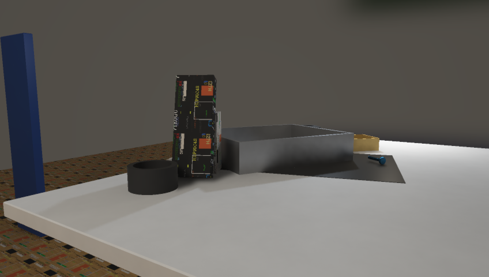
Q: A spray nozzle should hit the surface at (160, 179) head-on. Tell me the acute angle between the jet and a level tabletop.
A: 0 deg
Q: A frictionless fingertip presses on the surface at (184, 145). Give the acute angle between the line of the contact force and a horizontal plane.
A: 16 deg
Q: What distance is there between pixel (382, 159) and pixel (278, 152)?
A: 28.6 centimeters
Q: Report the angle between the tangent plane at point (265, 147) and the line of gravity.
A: 0 deg
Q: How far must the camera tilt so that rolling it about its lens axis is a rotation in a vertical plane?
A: 8 deg
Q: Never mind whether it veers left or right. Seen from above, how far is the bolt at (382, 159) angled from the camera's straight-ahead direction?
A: 23 deg
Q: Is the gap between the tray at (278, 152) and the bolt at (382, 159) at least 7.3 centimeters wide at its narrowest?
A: no
